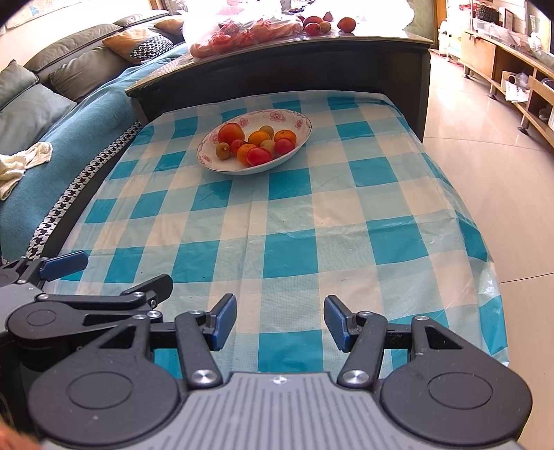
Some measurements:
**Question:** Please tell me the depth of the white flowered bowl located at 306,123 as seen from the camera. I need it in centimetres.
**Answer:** 36.9 centimeters

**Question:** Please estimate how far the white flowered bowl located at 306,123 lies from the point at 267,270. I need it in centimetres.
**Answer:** 24.3 centimeters

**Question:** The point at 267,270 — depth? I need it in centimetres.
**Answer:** 26.2 centimeters

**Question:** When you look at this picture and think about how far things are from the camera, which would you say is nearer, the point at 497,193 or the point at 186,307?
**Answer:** The point at 186,307

